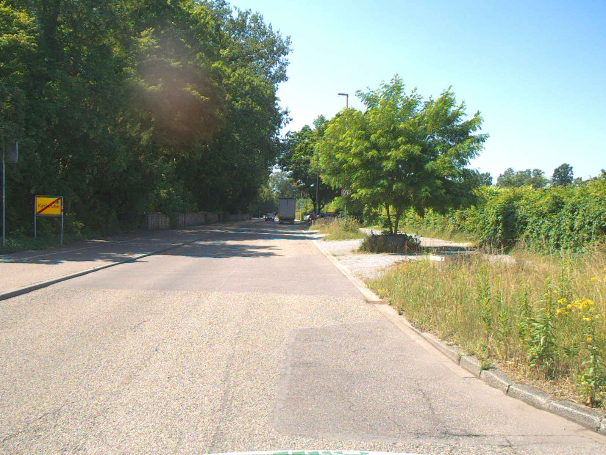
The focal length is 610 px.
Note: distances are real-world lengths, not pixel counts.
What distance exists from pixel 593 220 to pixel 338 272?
7.36 meters

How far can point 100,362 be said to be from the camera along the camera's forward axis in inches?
236

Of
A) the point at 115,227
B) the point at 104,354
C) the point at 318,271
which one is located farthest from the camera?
the point at 115,227

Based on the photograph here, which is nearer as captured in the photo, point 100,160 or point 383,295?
point 383,295

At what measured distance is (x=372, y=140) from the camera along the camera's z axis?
2279 cm

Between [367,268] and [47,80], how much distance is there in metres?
15.1

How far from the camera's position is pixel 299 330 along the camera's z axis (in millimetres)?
8019

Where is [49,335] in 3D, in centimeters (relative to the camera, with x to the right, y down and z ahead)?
(-298, 121, 711)

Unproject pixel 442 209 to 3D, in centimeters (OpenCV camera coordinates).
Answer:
(524, -64, 2310)

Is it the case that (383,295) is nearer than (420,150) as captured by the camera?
Yes

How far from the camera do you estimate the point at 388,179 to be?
889 inches

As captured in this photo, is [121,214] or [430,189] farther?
[121,214]

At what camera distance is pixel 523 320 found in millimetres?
5885

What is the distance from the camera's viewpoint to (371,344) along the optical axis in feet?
24.0

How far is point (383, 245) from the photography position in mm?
24455

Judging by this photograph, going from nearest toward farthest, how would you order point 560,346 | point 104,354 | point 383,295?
point 560,346 < point 104,354 < point 383,295

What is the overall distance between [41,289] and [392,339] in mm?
7070

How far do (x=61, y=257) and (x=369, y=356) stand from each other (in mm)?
14156

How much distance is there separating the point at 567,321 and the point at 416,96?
66.9ft

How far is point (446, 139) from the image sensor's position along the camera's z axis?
23.4m

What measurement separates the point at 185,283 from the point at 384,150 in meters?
12.4

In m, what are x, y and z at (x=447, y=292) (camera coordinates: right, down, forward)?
(1.88, 0.80, 8.01)

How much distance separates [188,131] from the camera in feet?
132
